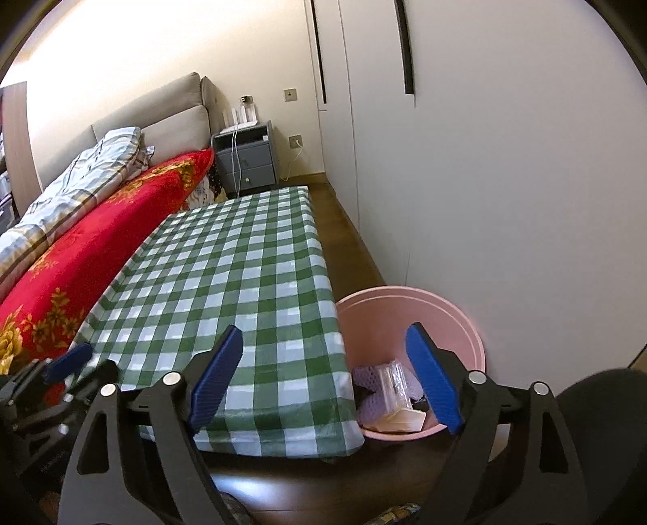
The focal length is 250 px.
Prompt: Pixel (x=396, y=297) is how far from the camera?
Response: Approximately 404 millimeters.

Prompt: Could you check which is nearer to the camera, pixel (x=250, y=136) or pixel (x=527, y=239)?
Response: It's pixel (x=527, y=239).

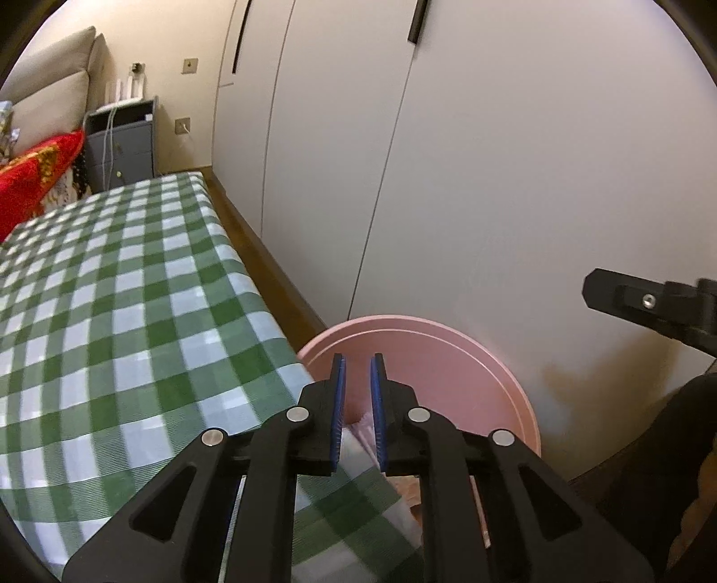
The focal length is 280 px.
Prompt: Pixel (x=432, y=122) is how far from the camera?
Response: Approximately 262 millimeters.

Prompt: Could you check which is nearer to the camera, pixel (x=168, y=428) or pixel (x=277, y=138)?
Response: It's pixel (x=168, y=428).

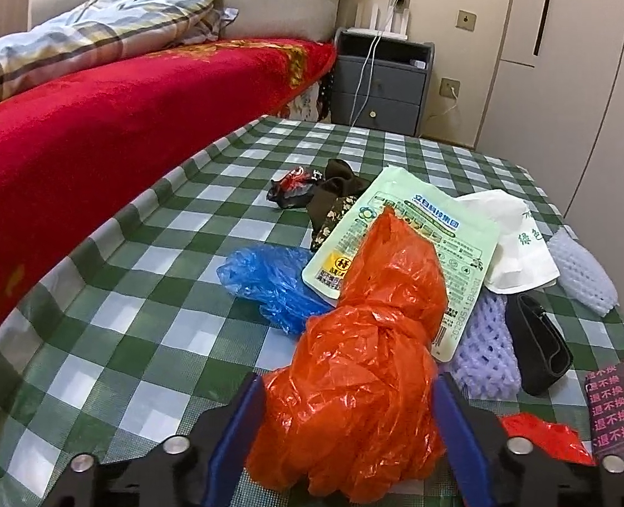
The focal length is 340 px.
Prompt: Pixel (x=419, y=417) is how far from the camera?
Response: Approximately 101 millimeters.

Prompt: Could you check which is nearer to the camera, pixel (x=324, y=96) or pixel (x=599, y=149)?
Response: It's pixel (x=599, y=149).

